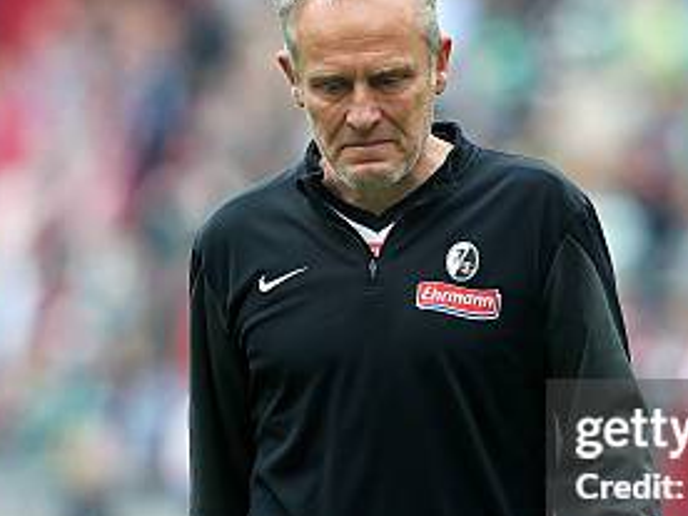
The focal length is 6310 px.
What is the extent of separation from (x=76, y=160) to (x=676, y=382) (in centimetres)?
1528

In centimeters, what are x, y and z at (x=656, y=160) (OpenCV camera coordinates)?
(159, -49, 3211)

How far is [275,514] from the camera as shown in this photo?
412 inches

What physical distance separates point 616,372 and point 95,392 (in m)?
20.3

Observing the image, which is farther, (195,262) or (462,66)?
(462,66)

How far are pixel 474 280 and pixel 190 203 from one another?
22.7 meters

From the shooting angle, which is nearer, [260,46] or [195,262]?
[195,262]

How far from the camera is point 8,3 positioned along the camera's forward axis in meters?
38.0

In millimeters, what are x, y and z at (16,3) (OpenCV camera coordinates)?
(-1975, -1532, 38064)

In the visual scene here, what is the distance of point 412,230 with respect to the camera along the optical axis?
10.3 meters

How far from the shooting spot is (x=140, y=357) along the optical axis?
3056cm

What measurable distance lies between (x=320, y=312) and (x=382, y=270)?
0.12 m

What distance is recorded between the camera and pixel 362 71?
10.1 metres

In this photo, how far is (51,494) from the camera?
24726 millimetres

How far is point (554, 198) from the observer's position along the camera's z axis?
10.3 m

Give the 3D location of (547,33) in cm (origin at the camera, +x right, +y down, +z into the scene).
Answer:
(112, -124, 3481)

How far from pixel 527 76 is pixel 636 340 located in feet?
19.4

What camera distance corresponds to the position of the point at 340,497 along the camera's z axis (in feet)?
33.6

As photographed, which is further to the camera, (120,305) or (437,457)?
(120,305)

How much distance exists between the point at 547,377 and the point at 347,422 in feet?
1.11

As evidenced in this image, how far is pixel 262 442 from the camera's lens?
10539mm
